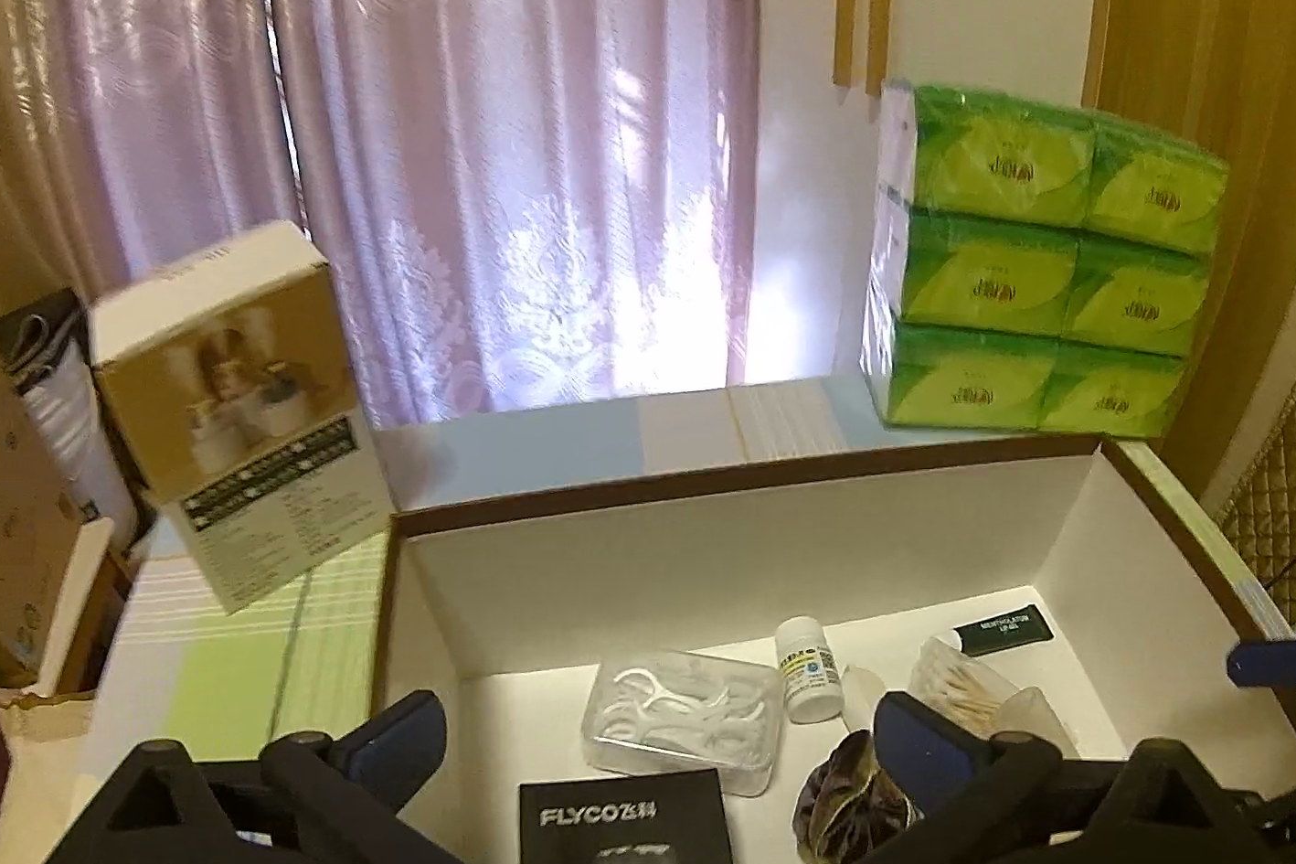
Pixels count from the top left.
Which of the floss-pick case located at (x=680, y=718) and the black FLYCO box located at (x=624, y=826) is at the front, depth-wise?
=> the black FLYCO box
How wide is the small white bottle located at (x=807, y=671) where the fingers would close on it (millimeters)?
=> approximately 28 millimeters
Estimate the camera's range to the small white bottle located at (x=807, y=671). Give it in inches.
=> approximately 12.7 inches
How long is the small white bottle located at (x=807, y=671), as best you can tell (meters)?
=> approximately 0.054 meters
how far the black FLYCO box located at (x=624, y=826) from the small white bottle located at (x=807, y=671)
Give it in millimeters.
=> approximately 126 millimeters
